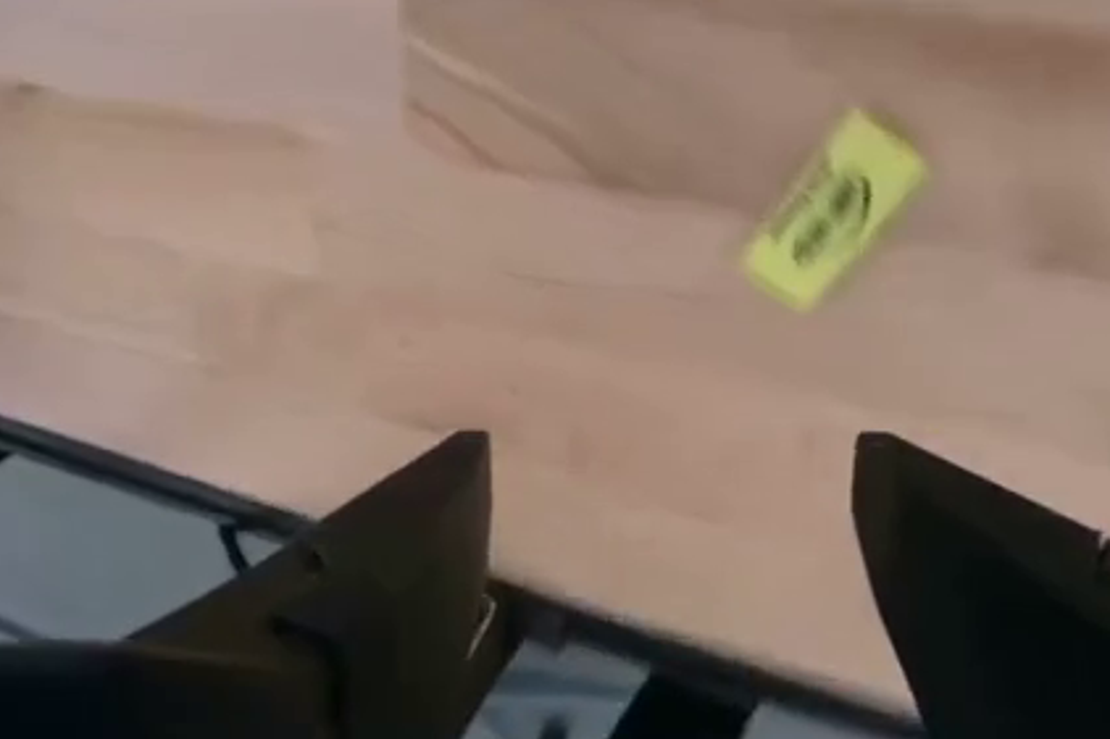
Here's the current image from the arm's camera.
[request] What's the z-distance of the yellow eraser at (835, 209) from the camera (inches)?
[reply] 8
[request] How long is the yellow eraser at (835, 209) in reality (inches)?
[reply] 2
